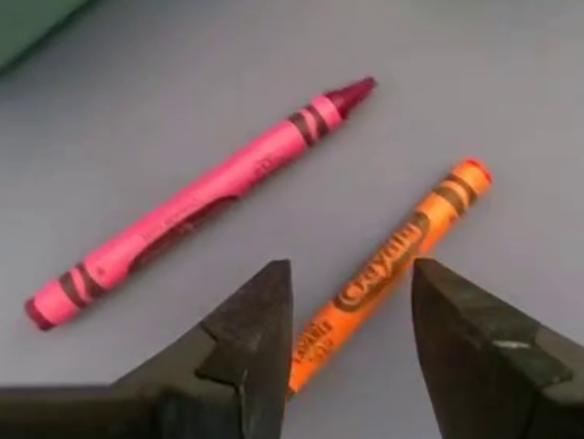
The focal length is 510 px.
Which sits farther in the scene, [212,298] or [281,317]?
[212,298]

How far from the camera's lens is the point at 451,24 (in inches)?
4.97

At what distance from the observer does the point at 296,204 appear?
4.77 inches

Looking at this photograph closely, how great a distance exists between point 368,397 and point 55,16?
0.111m

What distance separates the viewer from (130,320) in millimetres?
117

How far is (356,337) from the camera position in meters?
0.120

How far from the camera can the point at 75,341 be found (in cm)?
11.6

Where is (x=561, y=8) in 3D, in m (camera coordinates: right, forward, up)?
(0.071, 0.129, 0.055)

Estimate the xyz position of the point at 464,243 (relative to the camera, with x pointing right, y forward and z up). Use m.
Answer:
(0.042, 0.123, -0.006)

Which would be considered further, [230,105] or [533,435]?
[230,105]

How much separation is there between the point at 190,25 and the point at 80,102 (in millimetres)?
31

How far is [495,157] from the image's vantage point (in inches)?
4.93

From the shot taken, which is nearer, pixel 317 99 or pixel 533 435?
pixel 533 435

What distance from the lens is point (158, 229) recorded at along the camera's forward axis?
11.5 centimetres

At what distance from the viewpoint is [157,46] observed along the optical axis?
0.394 ft

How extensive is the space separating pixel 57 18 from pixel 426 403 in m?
0.122

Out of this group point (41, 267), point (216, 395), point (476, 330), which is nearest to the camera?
point (216, 395)

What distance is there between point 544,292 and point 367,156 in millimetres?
55

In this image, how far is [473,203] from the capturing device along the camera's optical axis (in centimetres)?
12.1

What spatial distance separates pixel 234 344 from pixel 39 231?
2.75 inches

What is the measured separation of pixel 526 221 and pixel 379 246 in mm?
38

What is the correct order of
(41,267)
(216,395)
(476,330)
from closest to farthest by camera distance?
(216,395) → (476,330) → (41,267)

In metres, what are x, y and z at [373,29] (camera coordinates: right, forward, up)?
(0.020, 0.125, 0.047)
